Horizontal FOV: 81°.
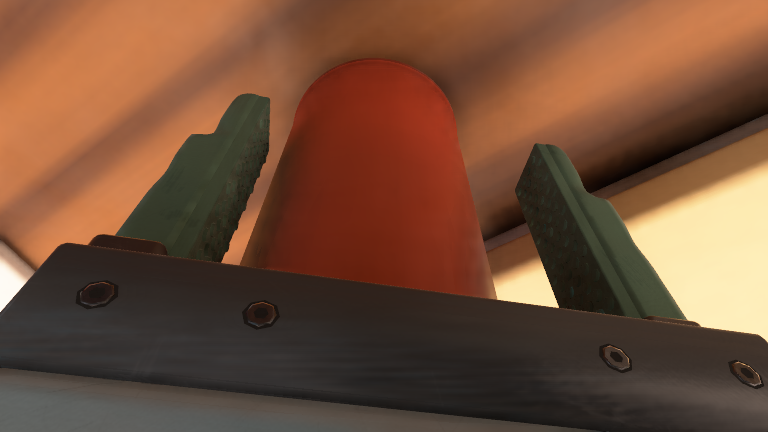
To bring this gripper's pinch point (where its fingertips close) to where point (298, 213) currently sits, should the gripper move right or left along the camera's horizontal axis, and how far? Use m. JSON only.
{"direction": "left", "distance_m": 0.025}

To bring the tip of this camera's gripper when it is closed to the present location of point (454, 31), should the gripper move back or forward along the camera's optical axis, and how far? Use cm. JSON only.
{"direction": "forward", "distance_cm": 2.0}

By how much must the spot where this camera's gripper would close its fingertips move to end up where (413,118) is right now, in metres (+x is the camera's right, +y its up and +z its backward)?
(0.004, 0.008, 0.009)

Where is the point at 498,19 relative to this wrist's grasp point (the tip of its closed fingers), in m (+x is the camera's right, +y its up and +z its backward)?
(0.037, 0.050, -0.017)

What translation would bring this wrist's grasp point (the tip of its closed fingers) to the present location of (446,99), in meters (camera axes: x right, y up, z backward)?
(0.020, 0.024, -0.033)

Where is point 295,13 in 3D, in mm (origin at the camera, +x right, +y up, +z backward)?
(-33, 76, -168)

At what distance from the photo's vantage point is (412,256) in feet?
0.30

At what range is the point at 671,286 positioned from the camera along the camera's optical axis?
189mm

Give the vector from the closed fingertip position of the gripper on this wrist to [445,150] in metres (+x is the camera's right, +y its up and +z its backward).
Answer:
(0.013, -0.003, 0.012)

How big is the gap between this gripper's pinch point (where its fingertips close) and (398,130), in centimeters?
1.9

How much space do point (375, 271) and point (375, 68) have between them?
0.353ft

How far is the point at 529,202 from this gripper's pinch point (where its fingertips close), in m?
0.05

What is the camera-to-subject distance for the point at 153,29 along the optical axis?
17.2 centimetres

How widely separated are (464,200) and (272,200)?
5.2cm

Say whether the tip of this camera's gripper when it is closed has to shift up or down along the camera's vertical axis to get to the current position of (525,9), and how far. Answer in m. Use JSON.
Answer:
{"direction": "up", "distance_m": 0.053}

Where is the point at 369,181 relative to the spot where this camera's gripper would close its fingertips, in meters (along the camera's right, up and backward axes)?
(-0.009, -0.015, 0.042)

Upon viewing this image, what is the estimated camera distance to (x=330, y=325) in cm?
6.0

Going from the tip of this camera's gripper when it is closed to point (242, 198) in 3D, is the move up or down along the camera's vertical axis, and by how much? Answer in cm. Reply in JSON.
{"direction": "down", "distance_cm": 1.9}

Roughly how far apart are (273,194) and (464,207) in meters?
0.05

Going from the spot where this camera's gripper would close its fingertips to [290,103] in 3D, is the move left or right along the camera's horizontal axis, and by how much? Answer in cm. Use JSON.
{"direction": "left", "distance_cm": 4.5}
